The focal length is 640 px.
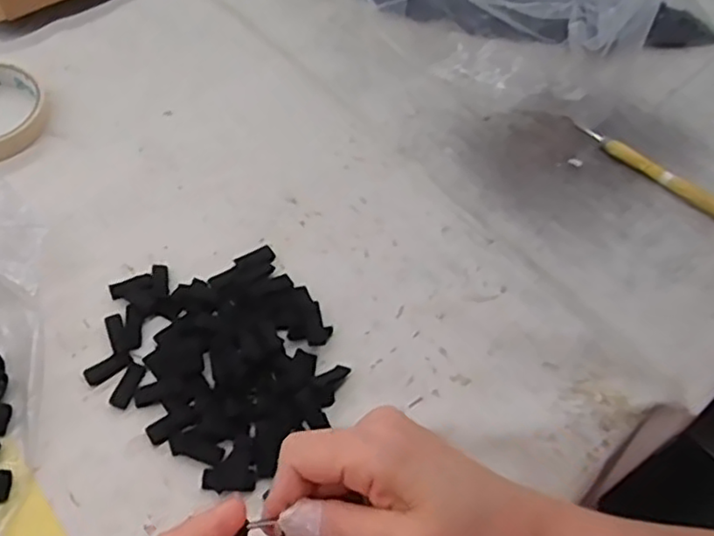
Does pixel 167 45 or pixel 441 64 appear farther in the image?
pixel 441 64

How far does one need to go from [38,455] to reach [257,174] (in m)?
0.22

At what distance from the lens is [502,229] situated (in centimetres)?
46.2

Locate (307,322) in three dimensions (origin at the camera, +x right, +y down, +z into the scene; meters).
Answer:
(-0.030, 0.031, 0.376)

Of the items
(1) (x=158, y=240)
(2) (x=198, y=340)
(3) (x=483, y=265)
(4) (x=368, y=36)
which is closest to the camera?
(2) (x=198, y=340)

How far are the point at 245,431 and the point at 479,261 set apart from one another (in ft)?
0.63

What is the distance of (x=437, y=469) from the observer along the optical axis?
10.28 inches

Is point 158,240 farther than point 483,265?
No

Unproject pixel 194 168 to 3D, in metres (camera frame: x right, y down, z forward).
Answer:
(-0.114, -0.070, 0.432)

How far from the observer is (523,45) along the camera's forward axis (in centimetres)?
56.8

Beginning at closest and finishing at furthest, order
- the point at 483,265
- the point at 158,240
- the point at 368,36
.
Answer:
the point at 158,240 → the point at 483,265 → the point at 368,36

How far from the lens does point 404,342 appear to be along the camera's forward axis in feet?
1.28

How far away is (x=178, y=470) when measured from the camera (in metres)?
0.33

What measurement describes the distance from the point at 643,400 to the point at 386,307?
150mm

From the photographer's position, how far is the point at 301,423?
0.35 m

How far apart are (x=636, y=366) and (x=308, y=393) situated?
0.658ft

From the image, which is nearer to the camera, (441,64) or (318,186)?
(318,186)

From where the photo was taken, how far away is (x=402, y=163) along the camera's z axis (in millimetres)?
473

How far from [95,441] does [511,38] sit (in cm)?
46.8

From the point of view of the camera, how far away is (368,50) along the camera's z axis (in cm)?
54.7

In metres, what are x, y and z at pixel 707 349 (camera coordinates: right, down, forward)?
(0.213, 0.048, 0.449)

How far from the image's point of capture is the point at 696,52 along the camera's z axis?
25.25 inches

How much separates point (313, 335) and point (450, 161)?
19.7cm
